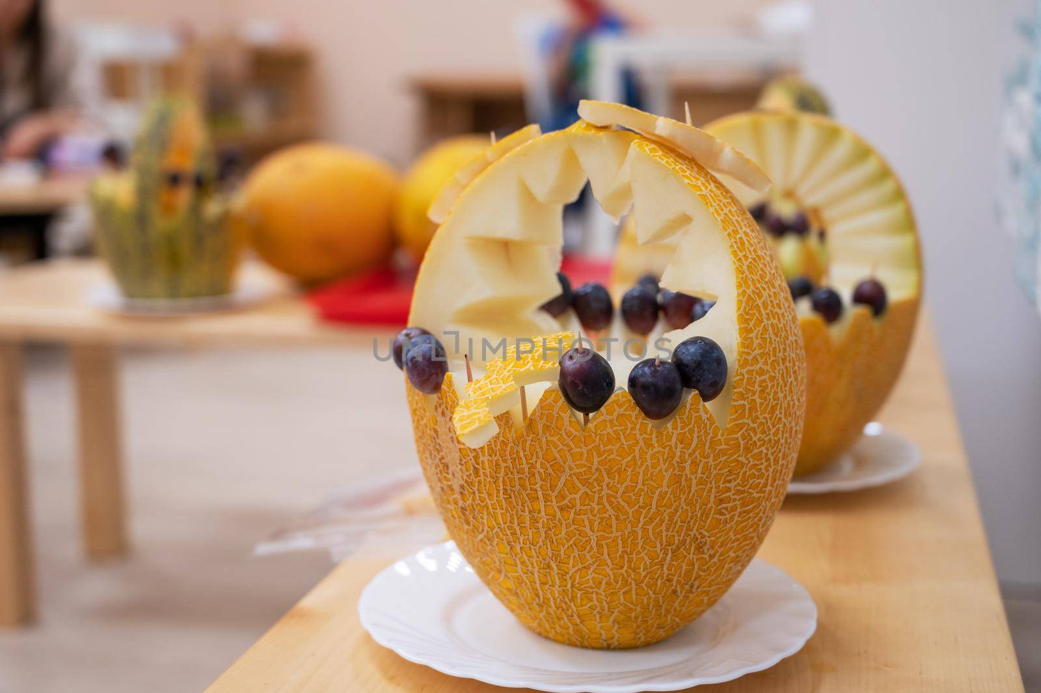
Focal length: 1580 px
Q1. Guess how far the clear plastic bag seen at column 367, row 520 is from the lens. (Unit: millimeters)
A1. Roughly 926 mm.

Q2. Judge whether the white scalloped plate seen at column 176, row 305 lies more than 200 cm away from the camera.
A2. No.

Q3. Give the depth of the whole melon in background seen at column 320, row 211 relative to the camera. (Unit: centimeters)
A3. Roughly 143.5 cm.

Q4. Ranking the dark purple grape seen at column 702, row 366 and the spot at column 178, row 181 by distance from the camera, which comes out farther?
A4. The spot at column 178, row 181.

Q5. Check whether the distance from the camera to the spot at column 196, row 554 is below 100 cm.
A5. No.

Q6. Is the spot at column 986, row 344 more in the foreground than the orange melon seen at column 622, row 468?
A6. No.

